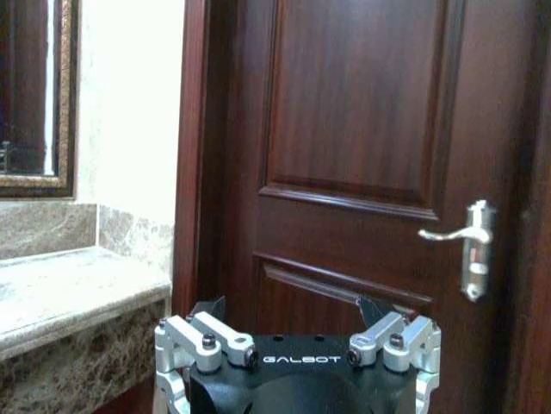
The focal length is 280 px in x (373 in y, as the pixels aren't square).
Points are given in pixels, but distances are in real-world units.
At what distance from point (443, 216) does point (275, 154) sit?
0.421m

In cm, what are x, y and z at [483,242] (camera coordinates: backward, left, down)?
(-54.0, -39.6, 4.6)

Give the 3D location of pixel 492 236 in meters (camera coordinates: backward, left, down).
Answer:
(-0.550, -0.421, 0.038)

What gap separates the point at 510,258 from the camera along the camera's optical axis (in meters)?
0.514

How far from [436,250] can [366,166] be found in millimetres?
205

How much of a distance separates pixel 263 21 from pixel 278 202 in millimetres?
380

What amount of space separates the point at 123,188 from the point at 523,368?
1042 millimetres

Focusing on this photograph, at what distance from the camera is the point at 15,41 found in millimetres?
760

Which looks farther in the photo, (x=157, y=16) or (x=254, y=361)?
(x=157, y=16)

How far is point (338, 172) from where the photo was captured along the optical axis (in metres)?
0.698

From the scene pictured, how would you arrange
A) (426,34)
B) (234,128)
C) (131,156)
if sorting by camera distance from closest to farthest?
(426,34) < (234,128) < (131,156)

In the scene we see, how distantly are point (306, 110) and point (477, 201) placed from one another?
1.340 feet

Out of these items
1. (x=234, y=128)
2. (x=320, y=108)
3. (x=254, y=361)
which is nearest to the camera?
(x=254, y=361)

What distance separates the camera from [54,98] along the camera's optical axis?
2.708 feet

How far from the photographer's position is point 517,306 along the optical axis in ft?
1.555

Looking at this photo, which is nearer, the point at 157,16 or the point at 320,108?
the point at 320,108

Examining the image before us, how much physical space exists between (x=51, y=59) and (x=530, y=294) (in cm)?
119.9

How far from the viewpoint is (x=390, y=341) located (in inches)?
5.55

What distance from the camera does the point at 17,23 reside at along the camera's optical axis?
2.493 ft

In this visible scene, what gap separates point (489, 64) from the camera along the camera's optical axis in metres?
0.548

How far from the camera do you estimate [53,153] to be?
83.7cm

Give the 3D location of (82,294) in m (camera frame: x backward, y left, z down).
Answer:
(-0.659, 0.459, 0.148)
